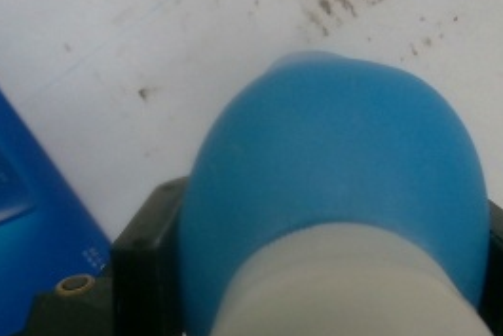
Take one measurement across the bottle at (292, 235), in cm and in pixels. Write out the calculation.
Physical size ≈ 6.5 cm
Opposite edges: (179, 237), (486, 234)
Apparent size = √((486 - 179)² + (237 - 234)²) = 307 px
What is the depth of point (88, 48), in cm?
27.6
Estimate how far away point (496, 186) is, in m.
0.301
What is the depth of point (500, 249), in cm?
8.3
